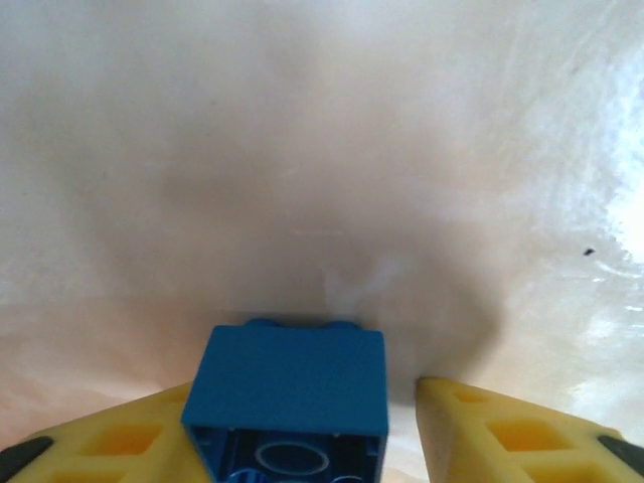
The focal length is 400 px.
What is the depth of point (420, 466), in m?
0.114
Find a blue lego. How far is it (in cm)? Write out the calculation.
Pixel: (287, 401)
Edge pixels: (186, 400), (385, 400)
Apparent span = 385 - 186 = 199 px
True span ≈ 3.1 cm
Depth = focal length × true span / apparent span = 400 × 3.1 / 199 = 6.2 cm
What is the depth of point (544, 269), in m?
0.066
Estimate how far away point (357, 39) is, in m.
0.046
